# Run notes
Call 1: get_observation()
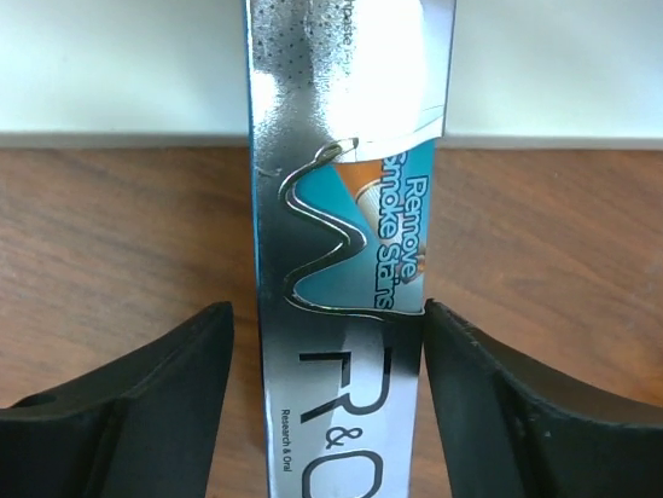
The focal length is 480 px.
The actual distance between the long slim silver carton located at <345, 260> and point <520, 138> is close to 8.8 cm.
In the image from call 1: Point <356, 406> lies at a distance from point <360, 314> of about 2.9 cm.
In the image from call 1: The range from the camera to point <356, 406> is 13.7 cm.
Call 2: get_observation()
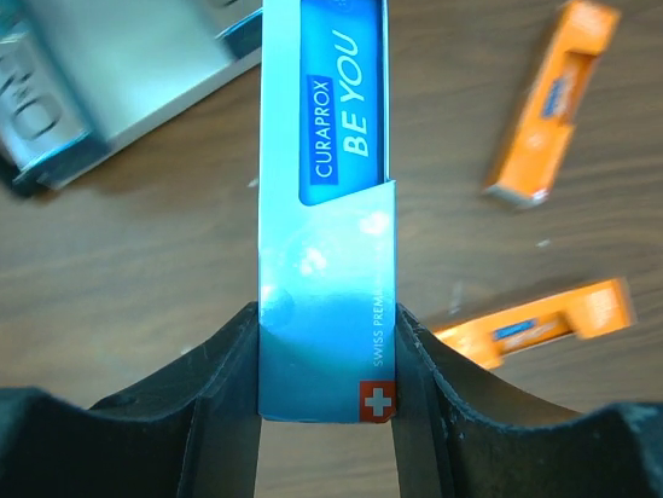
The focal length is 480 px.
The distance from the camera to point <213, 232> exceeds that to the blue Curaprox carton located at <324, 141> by 23.9 cm.
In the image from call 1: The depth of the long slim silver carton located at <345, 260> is 12.3 cm.
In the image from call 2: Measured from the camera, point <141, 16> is 35.5 cm away.
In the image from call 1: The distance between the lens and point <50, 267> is 16.6 cm.
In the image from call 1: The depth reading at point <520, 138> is 16.8 cm.
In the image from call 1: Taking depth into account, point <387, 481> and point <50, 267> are 13.6 cm apart.
